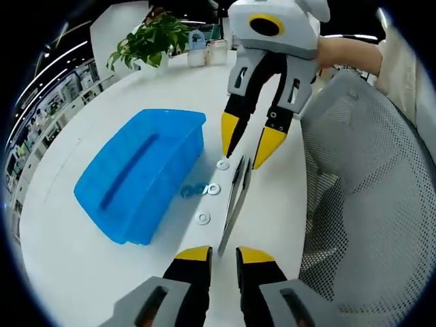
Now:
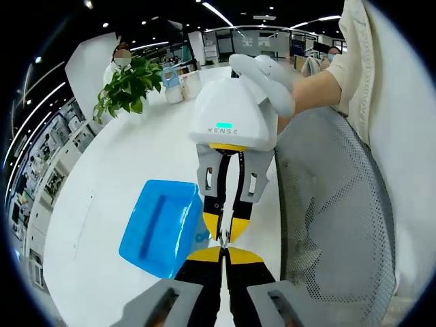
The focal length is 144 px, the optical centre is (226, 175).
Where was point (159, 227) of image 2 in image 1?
[138, 171]
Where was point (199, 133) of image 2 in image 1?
moved
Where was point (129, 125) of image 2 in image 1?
[142, 79]
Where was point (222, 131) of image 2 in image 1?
moved
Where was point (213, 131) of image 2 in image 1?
moved
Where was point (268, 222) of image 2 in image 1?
[288, 191]
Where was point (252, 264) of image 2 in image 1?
on the gripper
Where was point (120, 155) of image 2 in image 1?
[124, 101]
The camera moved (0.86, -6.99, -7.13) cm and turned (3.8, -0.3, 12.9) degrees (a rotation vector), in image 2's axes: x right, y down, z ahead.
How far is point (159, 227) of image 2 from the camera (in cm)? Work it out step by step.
Same point in image 1: (138, 171)
Lens distortion: too large to triangulate
Depth ≈ 25.4 cm
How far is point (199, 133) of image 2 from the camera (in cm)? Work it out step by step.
Same point in image 1: it moved, so can't triangulate
Depth ≈ 8.8 cm
